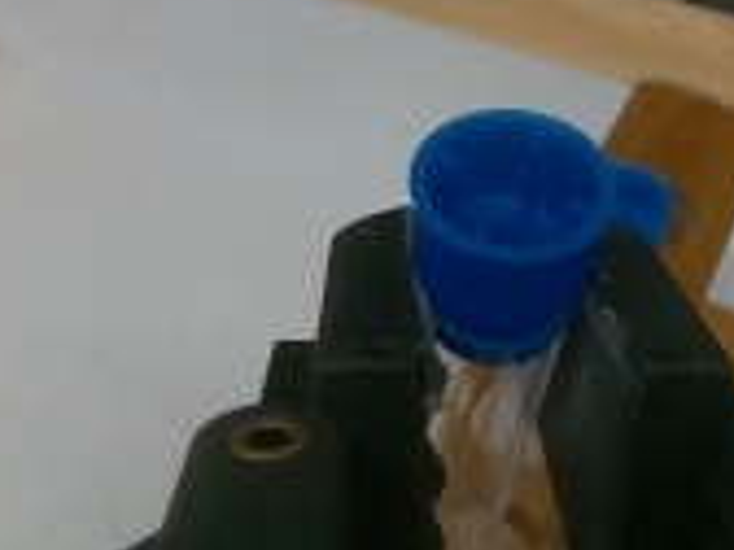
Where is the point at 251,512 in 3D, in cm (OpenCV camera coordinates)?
(-0.7, 1.5, 6.2)

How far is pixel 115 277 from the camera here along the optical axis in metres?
0.313

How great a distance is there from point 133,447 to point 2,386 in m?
0.048

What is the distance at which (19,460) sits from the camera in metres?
0.269

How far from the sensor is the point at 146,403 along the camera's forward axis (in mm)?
280

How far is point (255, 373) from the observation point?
286mm

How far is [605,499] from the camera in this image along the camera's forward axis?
0.080 metres

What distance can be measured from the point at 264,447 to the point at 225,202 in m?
0.272

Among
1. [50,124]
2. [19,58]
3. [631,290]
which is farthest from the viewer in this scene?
[19,58]

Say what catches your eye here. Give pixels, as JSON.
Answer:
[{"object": "blue-capped tube", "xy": [500, 294]}]

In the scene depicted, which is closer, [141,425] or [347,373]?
[347,373]

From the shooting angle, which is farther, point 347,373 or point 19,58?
point 19,58

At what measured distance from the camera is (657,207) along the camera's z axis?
0.518 feet

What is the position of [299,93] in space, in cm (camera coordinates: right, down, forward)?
(-2.7, -7.2, 37.4)

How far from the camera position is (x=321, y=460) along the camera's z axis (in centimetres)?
6.7

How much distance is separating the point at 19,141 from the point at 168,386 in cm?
13.4

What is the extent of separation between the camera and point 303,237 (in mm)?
323

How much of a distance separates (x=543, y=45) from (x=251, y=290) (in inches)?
7.87
